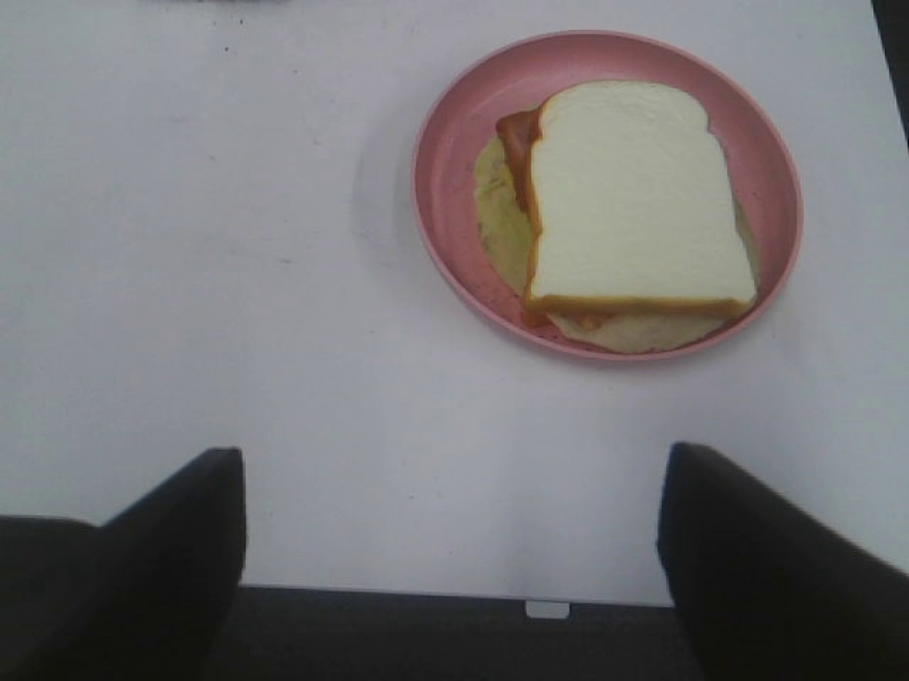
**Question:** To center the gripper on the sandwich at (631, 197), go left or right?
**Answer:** Right, as far as I can tell.

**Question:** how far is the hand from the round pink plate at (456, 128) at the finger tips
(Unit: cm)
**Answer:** Estimated at 32.6 cm.

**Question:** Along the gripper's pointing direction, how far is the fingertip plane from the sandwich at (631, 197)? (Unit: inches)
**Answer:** Looks like 9.8 in.

